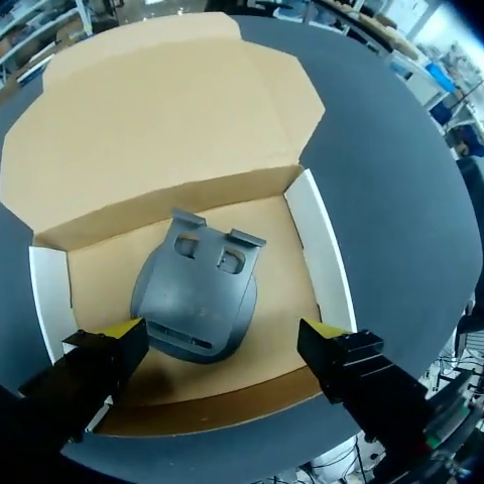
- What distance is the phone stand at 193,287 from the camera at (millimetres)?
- Approx. 137 millimetres.
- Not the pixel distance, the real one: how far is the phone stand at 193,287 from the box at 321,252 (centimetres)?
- Approx. 9.1 centimetres.
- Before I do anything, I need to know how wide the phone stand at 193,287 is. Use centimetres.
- Approx. 8.6 centimetres.
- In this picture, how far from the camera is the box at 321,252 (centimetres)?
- Approx. 13.7 centimetres.
